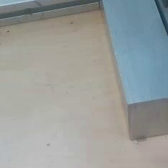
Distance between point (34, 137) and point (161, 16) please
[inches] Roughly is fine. 7 inches or so.
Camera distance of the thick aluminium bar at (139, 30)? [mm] The thick aluminium bar at (139, 30) sits about 400 millimeters away.
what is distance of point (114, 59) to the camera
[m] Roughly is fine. It's about 0.41 meters away.
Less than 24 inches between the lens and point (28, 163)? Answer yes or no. yes
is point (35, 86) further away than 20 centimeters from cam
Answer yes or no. yes
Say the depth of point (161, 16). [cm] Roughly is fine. 42 centimeters, roughly.
